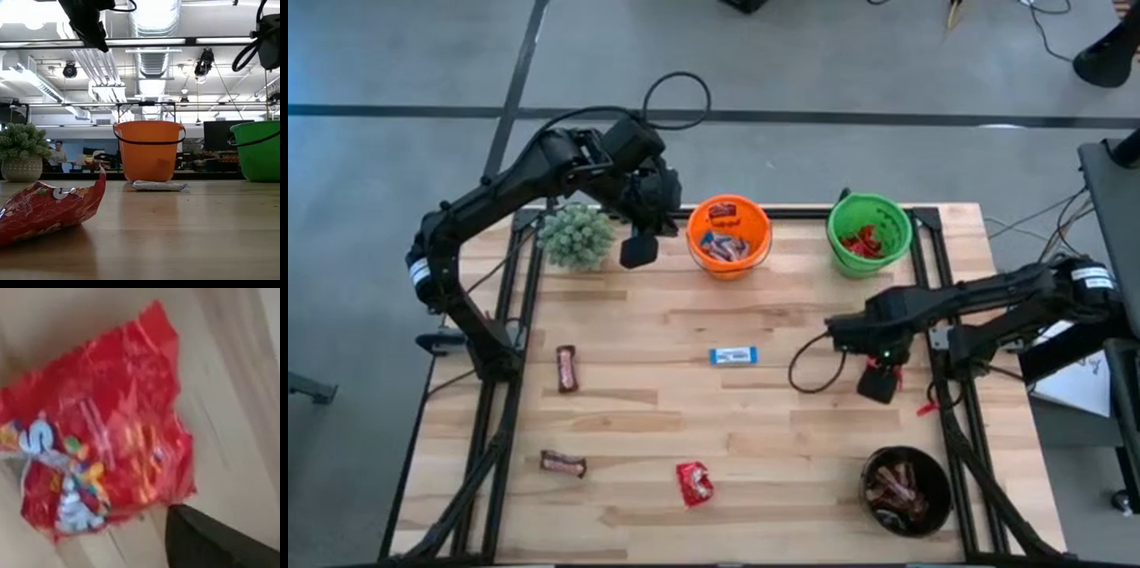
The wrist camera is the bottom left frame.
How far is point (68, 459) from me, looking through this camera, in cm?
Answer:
14 cm
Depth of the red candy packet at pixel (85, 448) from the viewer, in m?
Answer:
0.14 m
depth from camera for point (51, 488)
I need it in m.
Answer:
0.15 m
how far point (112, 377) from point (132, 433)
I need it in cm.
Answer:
2 cm
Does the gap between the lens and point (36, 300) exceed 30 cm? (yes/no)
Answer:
no
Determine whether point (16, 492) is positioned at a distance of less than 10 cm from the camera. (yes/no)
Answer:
no
